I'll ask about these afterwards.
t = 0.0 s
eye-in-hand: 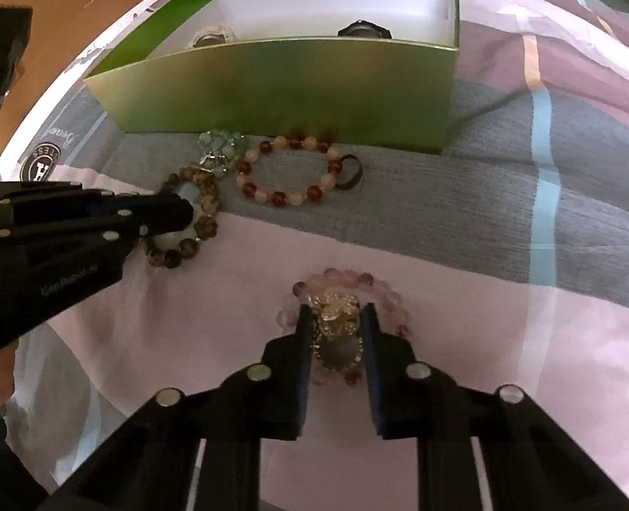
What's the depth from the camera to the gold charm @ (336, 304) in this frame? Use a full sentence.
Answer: From the viewpoint of this photo, the gold charm @ (336, 304) is 130 millimetres away.
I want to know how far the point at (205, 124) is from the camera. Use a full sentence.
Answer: As far as I can tell, the point at (205, 124) is 193 millimetres from the camera.
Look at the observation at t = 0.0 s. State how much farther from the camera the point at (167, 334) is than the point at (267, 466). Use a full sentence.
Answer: Taking the point at (267, 466) as the reference, the point at (167, 334) is farther away by 35 millimetres.
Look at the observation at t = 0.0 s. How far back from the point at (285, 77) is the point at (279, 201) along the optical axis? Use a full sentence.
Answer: Along the optical axis, the point at (279, 201) is offset behind the point at (285, 77) by 27 millimetres.
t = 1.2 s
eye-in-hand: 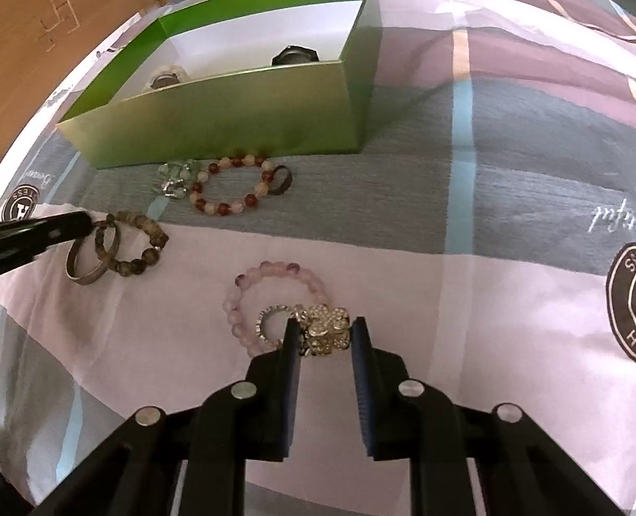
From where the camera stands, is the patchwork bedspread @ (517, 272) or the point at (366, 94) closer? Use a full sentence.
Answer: The patchwork bedspread @ (517, 272) and the point at (366, 94) differ in depth, and the closer of them is the patchwork bedspread @ (517, 272).
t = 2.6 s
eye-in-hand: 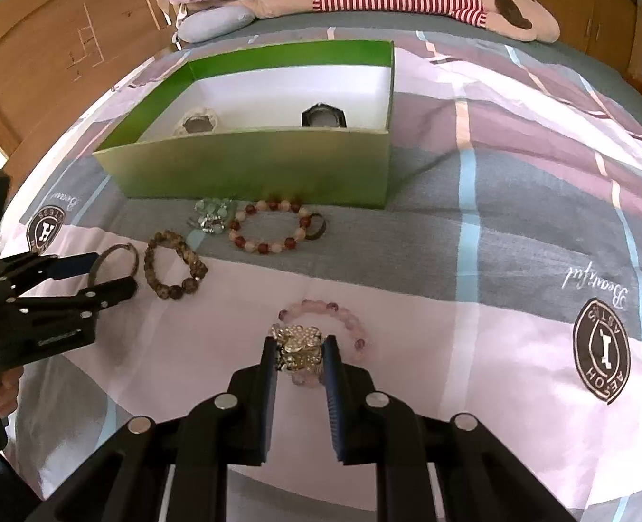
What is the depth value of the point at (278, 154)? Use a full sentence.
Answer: In camera coordinates, the point at (278, 154) has a depth of 186 millimetres.
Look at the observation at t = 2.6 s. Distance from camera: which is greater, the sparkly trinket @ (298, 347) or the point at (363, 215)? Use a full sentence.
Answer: Measured from the camera, the farther of the sparkly trinket @ (298, 347) and the point at (363, 215) is the point at (363, 215).
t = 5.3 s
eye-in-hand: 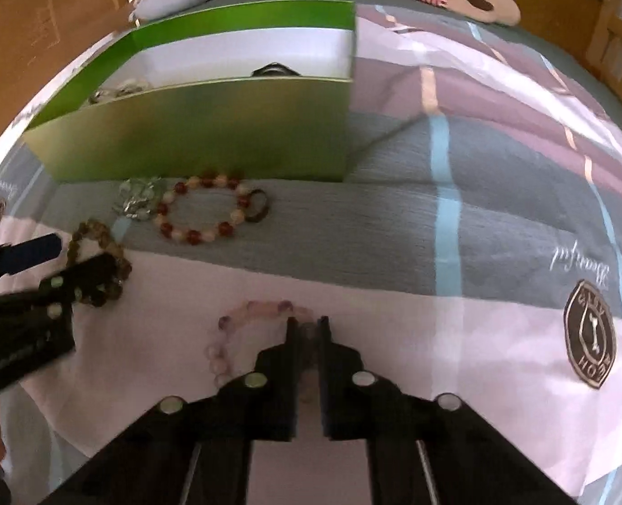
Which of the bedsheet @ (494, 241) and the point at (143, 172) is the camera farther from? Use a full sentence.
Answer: Between the bedsheet @ (494, 241) and the point at (143, 172), the object deeper in the scene is the point at (143, 172).
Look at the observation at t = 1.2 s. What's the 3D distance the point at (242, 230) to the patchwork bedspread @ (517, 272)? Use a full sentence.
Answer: From the point at (242, 230) to the patchwork bedspread @ (517, 272) it is 159 millimetres.
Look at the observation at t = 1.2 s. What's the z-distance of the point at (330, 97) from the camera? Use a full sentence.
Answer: The depth of the point at (330, 97) is 160 millimetres.
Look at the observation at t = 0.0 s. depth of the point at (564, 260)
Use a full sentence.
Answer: The point at (564, 260) is at a depth of 119 millimetres.
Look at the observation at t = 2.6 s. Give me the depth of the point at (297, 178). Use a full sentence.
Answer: Looking through the camera, the point at (297, 178) is about 204 millimetres away.
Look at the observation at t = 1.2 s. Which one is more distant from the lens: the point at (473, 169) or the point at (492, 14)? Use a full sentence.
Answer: Comparing how far the point at (473, 169) and the point at (492, 14) are from the camera, the farther is the point at (492, 14).
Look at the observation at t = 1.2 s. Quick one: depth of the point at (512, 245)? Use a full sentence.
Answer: The distance from the camera to the point at (512, 245) is 151 millimetres.
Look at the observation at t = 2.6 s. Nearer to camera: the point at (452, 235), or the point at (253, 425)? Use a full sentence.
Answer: Comparing the point at (452, 235) and the point at (253, 425), the smaller distance from the camera belongs to the point at (253, 425).
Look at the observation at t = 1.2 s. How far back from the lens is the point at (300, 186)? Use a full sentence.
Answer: The depth at the point at (300, 186) is 197 millimetres.
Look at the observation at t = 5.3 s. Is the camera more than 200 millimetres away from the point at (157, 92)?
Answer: no
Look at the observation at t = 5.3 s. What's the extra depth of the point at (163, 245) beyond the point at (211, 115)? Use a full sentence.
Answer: Behind the point at (211, 115), at a greater camera distance, sits the point at (163, 245), by 25 millimetres.
